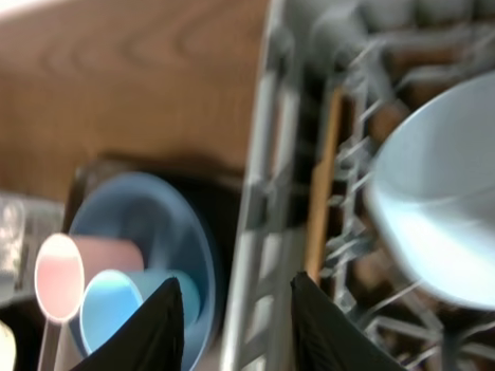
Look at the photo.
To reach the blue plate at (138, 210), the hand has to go left.
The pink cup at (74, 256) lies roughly 27.3 cm from the fingertips.
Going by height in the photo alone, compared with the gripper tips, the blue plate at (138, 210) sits higher.
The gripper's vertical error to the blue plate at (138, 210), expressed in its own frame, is 11.6 cm down.
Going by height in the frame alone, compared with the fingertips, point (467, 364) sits lower.
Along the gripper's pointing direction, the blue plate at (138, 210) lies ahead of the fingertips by 25.4 cm.
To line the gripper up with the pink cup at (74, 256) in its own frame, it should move 14.7 cm left and 12.9 cm down.
